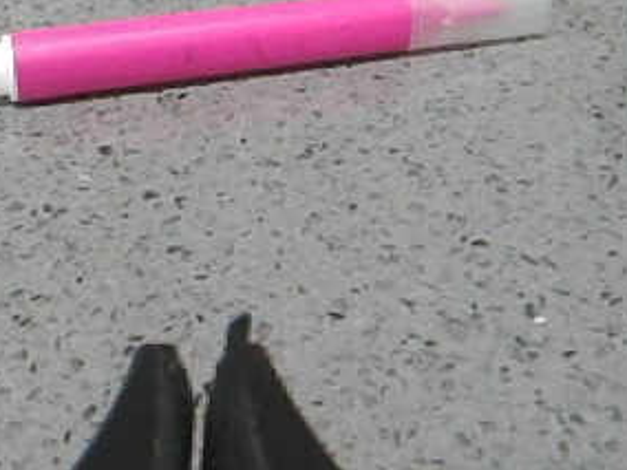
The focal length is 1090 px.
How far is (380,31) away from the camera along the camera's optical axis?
0.25 metres

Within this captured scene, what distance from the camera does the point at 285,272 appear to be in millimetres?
199

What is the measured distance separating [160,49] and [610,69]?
4.09 inches

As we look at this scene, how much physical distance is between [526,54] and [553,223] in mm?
63

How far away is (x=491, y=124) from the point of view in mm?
238

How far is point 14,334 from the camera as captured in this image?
18.4cm

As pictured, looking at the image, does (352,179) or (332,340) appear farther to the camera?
(352,179)

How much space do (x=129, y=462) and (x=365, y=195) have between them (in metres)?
0.13

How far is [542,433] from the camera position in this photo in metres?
0.18

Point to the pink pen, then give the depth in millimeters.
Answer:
[266, 34], 241 millimeters

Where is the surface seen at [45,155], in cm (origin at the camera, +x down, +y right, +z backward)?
(-1.6, -5.6, -22.1)

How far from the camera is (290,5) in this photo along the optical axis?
24.6 cm

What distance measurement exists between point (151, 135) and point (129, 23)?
0.091 feet

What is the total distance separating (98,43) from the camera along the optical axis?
231 millimetres

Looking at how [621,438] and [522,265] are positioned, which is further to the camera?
[522,265]

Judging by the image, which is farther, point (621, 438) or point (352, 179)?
point (352, 179)

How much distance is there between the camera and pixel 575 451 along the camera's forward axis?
0.17 metres

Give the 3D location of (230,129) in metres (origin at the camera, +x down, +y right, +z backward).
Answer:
(-0.023, -0.018, -0.232)
